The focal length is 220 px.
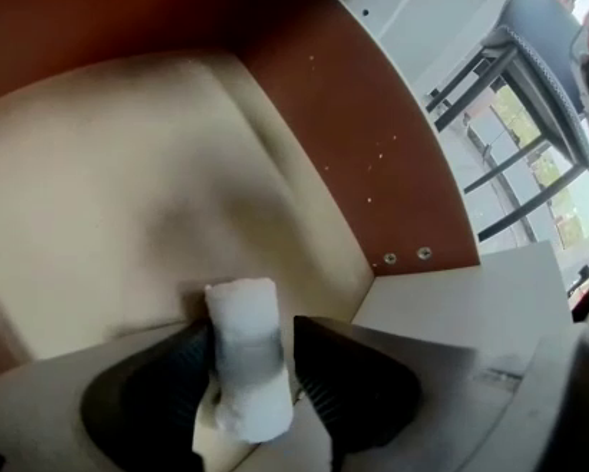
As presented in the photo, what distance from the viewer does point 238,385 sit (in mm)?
86

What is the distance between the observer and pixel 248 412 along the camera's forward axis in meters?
0.087

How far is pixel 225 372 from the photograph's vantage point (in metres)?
0.085

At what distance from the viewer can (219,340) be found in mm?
83

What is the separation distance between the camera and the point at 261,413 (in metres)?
0.089

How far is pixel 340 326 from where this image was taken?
3.15 inches

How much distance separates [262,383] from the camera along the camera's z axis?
9.0 centimetres
